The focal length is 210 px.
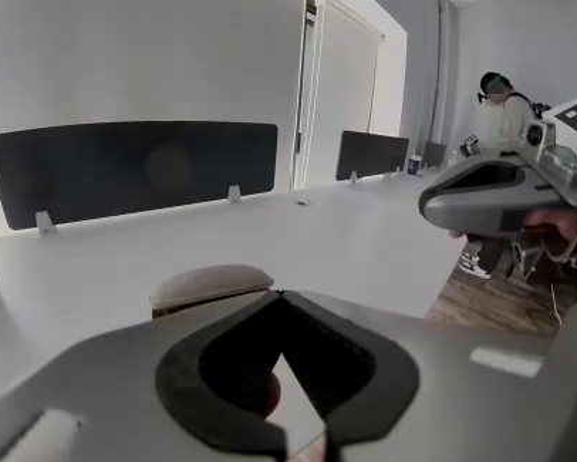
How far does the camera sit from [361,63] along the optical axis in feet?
3.756

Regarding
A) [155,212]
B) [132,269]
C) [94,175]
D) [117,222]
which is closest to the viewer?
[132,269]

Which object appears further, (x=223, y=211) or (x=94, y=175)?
(x=223, y=211)

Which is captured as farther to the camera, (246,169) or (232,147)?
(246,169)

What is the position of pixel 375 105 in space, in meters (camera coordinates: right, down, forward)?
(0.694, -0.948, 1.417)

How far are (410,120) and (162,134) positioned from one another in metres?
1.811

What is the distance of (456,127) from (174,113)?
313.2 centimetres

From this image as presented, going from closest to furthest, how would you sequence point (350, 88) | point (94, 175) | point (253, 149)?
point (94, 175) → point (253, 149) → point (350, 88)

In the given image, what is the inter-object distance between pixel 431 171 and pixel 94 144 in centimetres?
223.7

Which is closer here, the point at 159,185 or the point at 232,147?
the point at 159,185

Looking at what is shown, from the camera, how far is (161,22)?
42.1 centimetres

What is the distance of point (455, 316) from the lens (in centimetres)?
126.1

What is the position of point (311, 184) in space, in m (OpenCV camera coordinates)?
(0.141, -0.278, 1.257)

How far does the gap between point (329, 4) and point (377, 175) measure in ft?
3.534

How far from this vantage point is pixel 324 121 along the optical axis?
44.38 inches

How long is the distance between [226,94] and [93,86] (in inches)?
18.20

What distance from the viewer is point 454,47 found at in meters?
1.671

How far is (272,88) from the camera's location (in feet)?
2.597

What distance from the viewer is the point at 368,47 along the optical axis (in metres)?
1.127

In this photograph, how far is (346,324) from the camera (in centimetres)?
7.2

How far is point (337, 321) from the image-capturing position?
0.075m

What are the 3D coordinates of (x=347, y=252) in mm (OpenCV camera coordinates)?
(133, 50, 484)

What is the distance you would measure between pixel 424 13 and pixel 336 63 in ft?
4.731
